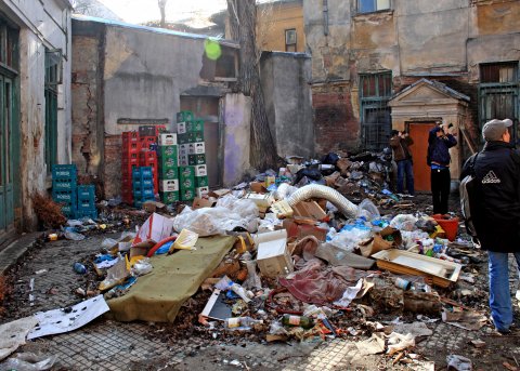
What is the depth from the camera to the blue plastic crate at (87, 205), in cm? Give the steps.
Edges: (77, 205), (95, 205)
Actual span across the view ~ 36.3 cm
Span in pixels = 95 - 77 = 18 px
Focal length ~ 480 px
Distance from the camera = focal length * actual span / span in pixels = 480 * 36.3 / 18 = 968.0 cm
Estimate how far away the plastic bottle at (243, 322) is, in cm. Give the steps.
Edges: (225, 323), (263, 323)
Actual span across the view ~ 34.9 cm
Span in pixels = 263 - 225 = 38 px
Distance from the camera = focal length * actual span / span in pixels = 480 * 34.9 / 38 = 440.8 cm
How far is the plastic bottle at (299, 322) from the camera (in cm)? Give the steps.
Edges: (281, 319), (313, 323)
Actual span across the view ~ 29.5 cm
Span in pixels = sqrt((313 - 281)**2 + (323 - 319)**2) = 32 px
Distance from the camera = focal length * actual span / span in pixels = 480 * 29.5 / 32 = 442.5 cm
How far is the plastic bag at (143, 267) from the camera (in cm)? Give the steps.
Edges: (131, 271), (151, 263)
Actual span across the view ~ 23.9 cm
Span in pixels = sqrt((151 - 131)**2 + (271 - 263)**2) = 22 px
Distance from the camera = focal length * actual span / span in pixels = 480 * 23.9 / 22 = 521.5 cm
